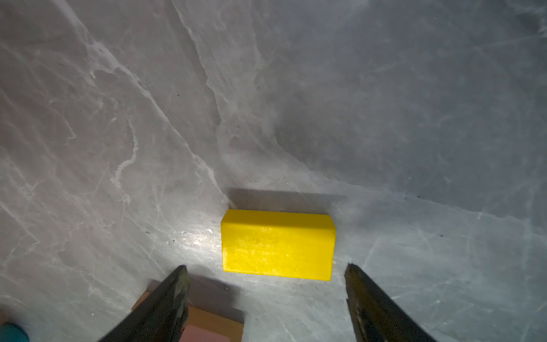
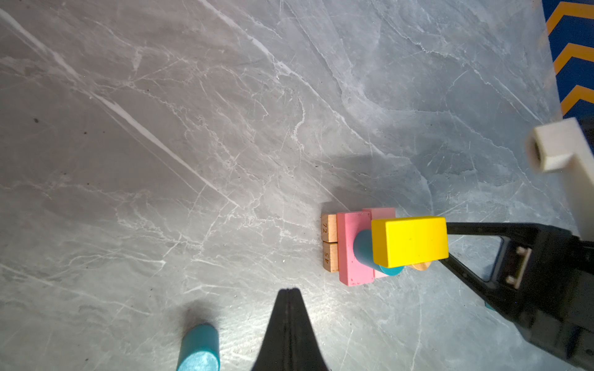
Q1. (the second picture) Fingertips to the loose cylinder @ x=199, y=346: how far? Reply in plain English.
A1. Straight-line range from the fingertips to the loose cylinder @ x=199, y=346: 9.9 cm.

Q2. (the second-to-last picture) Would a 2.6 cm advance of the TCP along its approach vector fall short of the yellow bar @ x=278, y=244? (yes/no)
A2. no

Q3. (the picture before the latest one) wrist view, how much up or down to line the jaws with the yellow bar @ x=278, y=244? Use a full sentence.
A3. The vertical component of the yellow bar @ x=278, y=244's offset from the gripper axis, in the wrist image, is 0.6 cm up.

